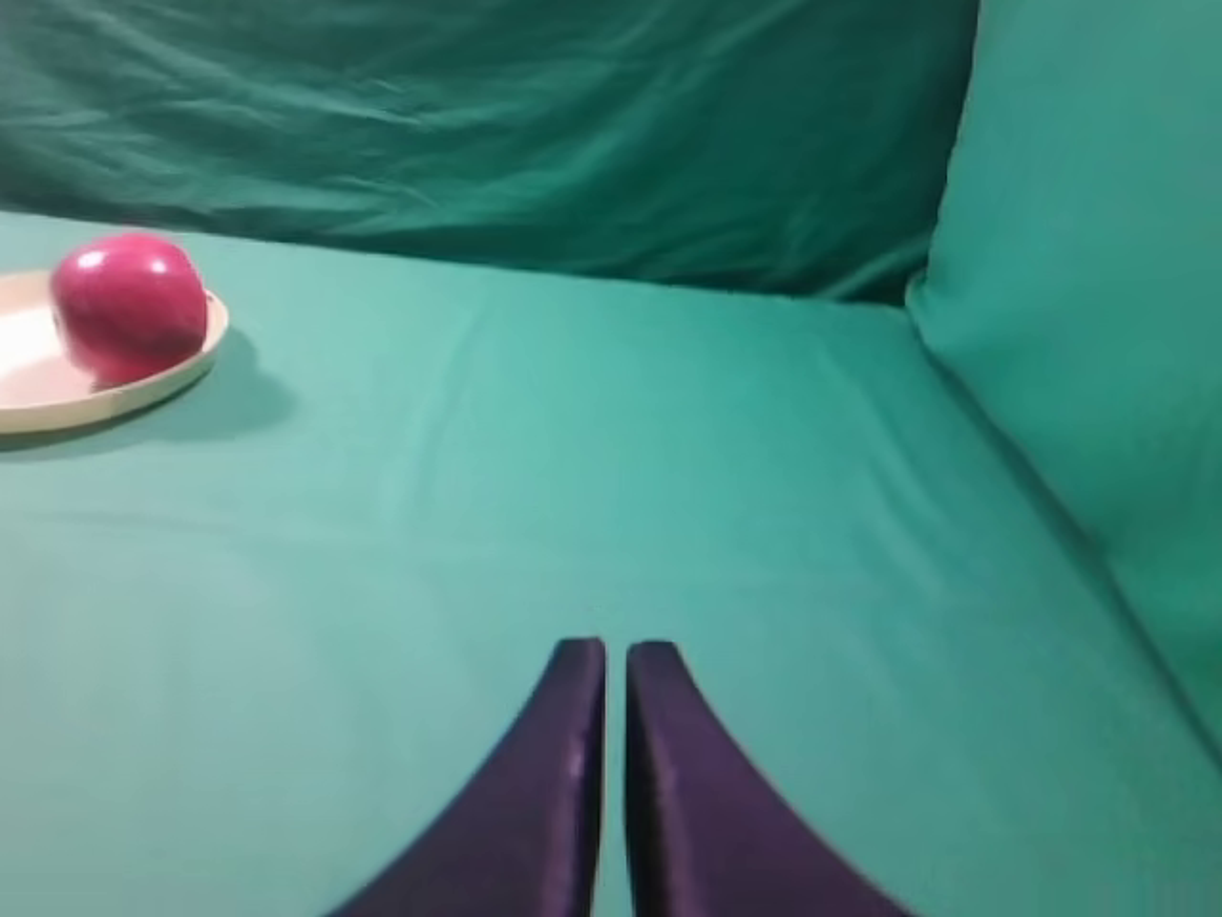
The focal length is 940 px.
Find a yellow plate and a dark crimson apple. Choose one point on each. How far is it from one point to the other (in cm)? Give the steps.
Yellow plate: pixel (48, 392), depth ≈ 50.6 cm
Dark crimson apple: pixel (128, 297), depth ≈ 47.7 cm
Difference in the image plane ≈ 7.4 cm
Depth difference = 50.6 − 47.7 = 2.9 cm
Distance = √(difference in the image plane² + depth difference²) = √(7.4² + 2.9²) = 7.9 cm
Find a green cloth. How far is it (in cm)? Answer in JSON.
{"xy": [1066, 297], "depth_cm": 47.9}
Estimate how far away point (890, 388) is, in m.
0.590
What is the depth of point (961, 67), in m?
0.663
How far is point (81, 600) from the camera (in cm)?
37.6
